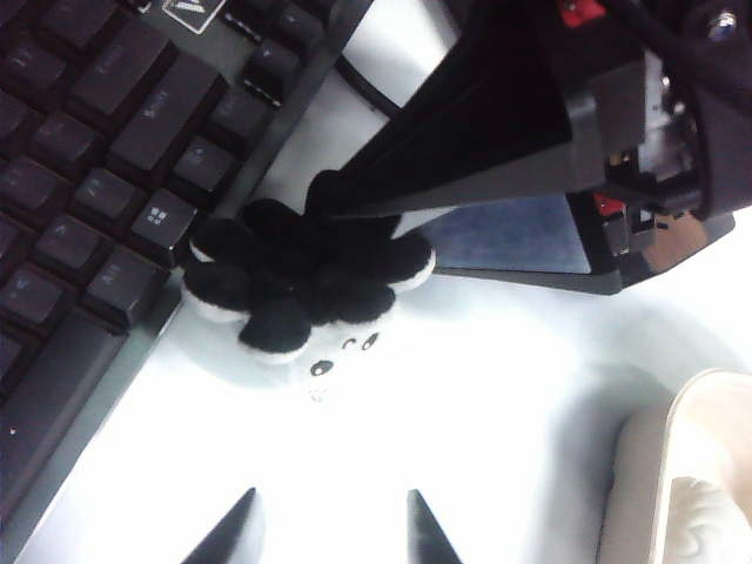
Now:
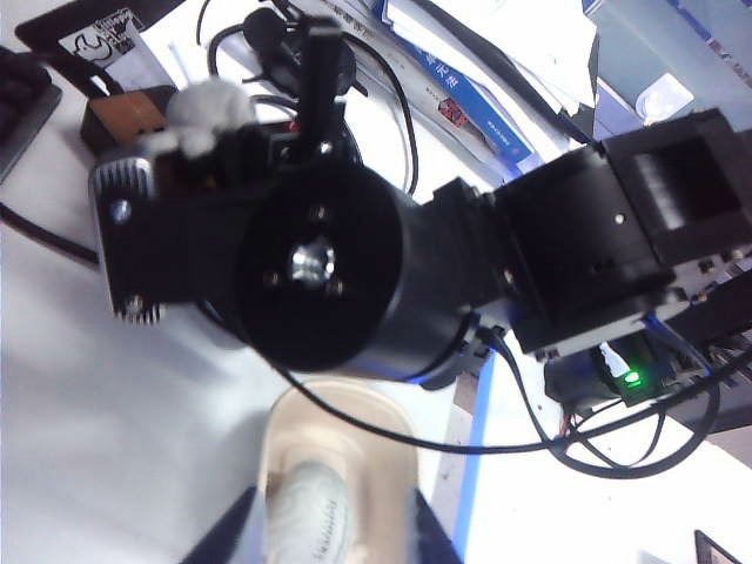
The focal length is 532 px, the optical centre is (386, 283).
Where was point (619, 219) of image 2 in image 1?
out of view
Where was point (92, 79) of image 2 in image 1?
out of view
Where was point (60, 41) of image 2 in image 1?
out of view
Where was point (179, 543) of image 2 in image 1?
[515, 543]
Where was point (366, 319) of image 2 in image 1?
moved
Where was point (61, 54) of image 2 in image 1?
out of view
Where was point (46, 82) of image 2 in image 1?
out of view
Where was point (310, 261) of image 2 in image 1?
out of view
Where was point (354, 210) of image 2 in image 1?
moved
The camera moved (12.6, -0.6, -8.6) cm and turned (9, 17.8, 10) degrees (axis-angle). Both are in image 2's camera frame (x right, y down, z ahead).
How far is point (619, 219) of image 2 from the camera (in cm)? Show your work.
In image 1: out of view, so can't triangulate
Estimated depth ~ 17.5 cm
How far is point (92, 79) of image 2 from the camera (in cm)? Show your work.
In image 1: out of view, so can't triangulate
Estimated depth ~ 40.5 cm
